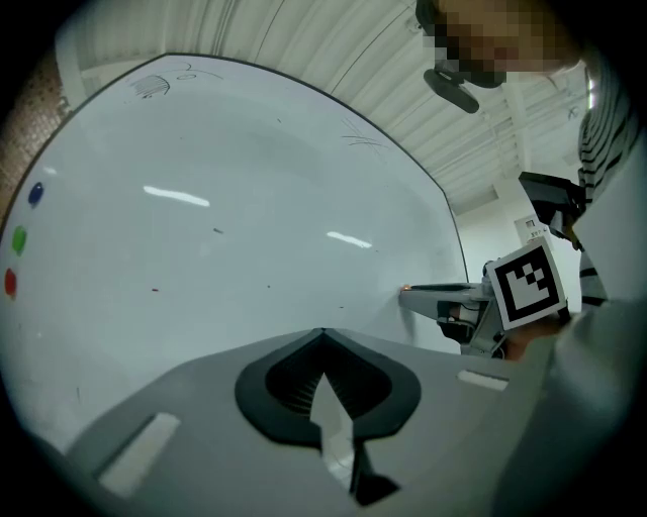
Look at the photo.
Q: From where the camera is, is the point at (315, 280) the more distant one compared to the point at (448, 189)? Return a boolean.
A: False
Q: What's the range from the camera to the whiteboard at (253, 201)? Tell me briefly.
A: 141 millimetres or so.
Q: From the camera, how far is the point at (417, 244)? Tell me briefly.
A: Looks like 292 millimetres.
Q: The point at (451, 150) or the point at (212, 251): which one is farther away from the camera? Answer in a sentence.
A: I think the point at (451, 150).
